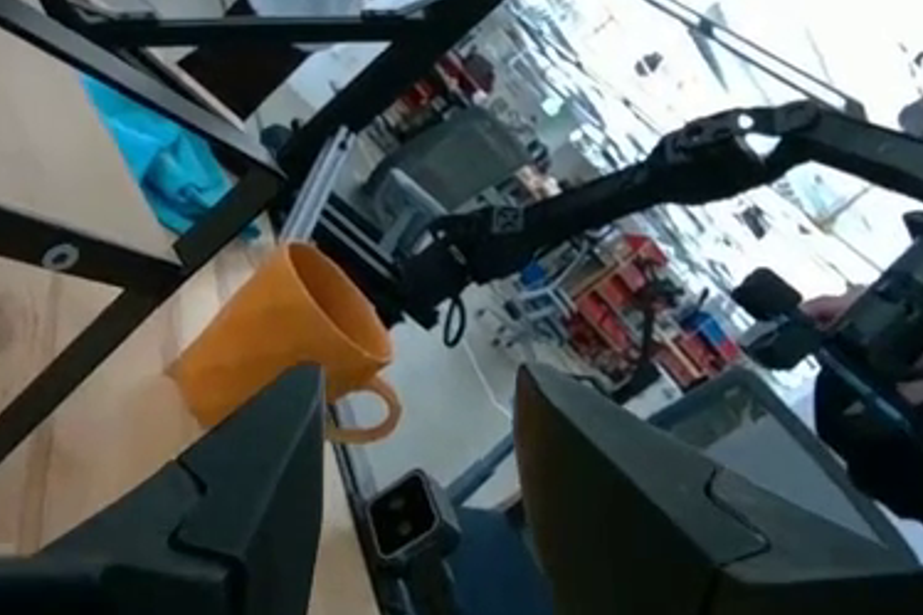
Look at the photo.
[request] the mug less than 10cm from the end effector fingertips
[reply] No.
